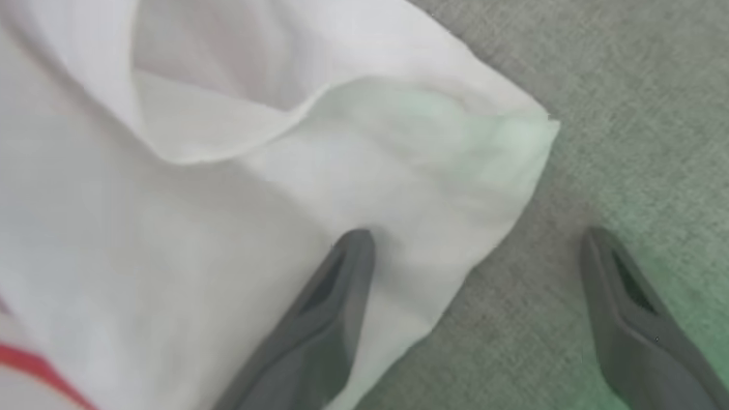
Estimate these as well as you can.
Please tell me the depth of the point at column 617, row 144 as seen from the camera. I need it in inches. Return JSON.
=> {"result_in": 3.8}
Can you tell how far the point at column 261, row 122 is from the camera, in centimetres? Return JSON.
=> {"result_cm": 10.8}
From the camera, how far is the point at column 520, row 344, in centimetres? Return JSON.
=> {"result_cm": 9.8}
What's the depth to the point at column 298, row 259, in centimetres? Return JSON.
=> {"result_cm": 10.2}
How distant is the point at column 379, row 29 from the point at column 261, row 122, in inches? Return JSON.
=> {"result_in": 1.2}
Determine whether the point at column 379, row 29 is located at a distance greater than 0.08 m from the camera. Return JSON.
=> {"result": true}
